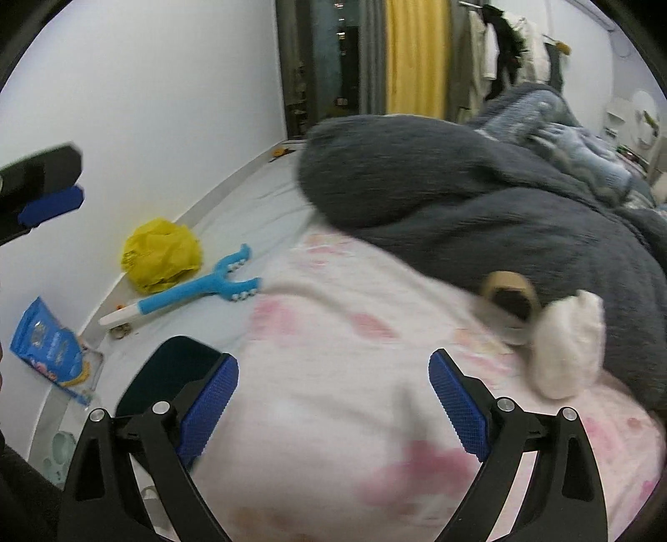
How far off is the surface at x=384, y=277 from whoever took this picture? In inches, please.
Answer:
7.9
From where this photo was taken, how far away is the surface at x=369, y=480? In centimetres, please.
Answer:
9.6
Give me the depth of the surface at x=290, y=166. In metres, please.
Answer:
1.696
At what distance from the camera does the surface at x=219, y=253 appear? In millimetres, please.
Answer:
989
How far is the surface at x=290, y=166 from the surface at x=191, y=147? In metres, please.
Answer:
0.790
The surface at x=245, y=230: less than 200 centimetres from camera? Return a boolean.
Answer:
True
